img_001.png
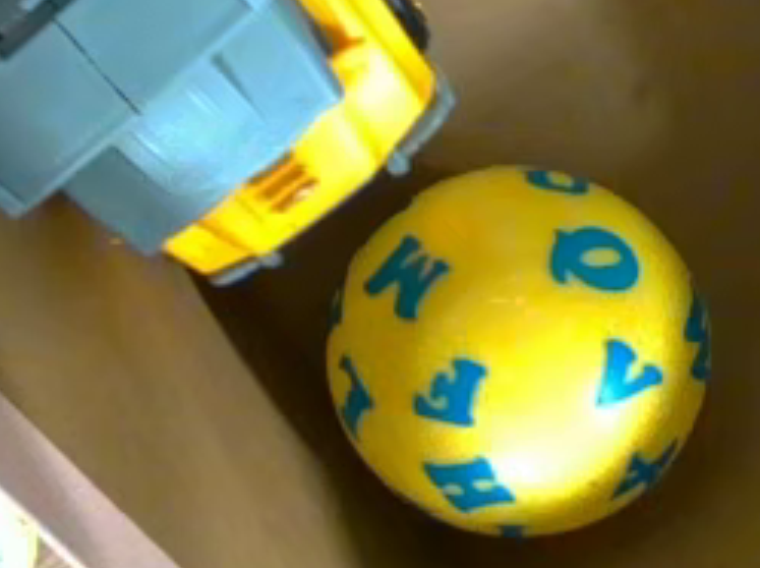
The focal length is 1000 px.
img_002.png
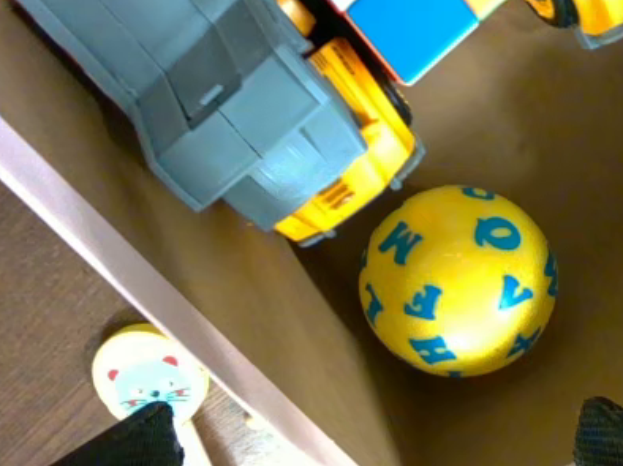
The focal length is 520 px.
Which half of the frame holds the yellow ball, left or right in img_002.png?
right
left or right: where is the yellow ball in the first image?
right
